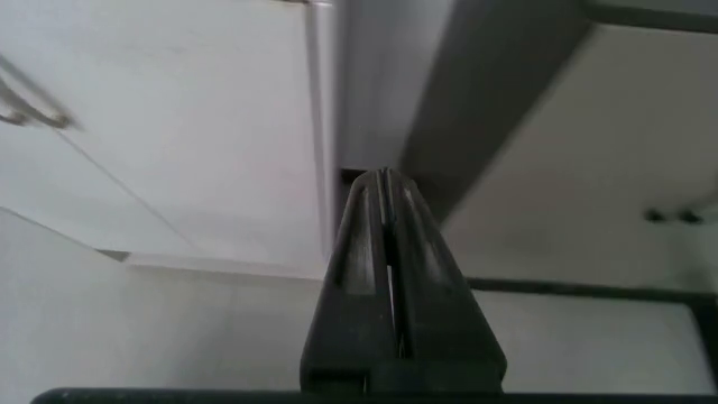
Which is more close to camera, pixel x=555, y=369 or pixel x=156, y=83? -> Pixel x=156, y=83 is the nearer one.
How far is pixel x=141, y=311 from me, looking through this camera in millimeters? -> It's roughly 992mm from the lens.
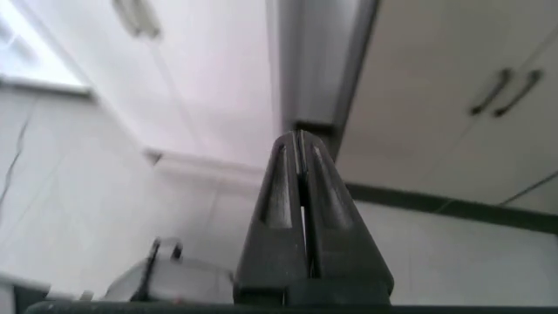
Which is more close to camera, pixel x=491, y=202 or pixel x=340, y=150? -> Pixel x=340, y=150 is the nearer one.
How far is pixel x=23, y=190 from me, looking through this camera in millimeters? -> It's roughly 1182mm from the lens.
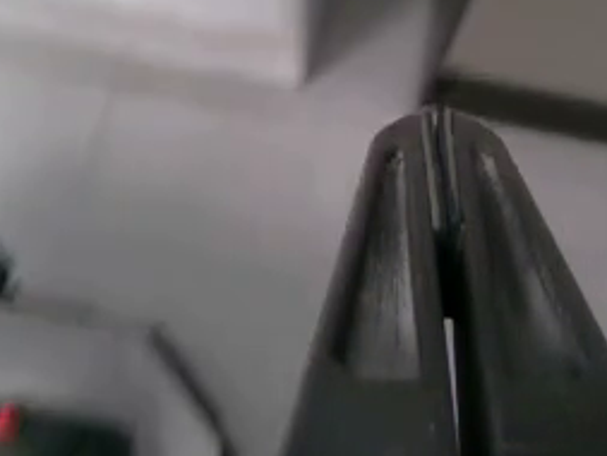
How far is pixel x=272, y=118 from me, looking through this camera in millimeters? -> It's roughly 1161mm from the lens.
